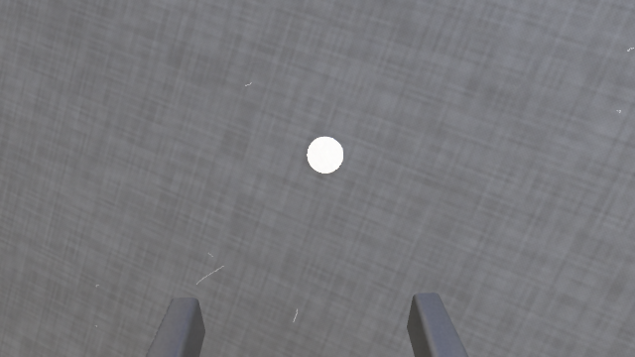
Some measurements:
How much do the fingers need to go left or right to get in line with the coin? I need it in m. 0.010 m to the right.
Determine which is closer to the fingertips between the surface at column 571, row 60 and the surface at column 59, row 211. The surface at column 571, row 60.
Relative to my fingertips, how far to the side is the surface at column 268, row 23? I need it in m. 0.018 m to the left.
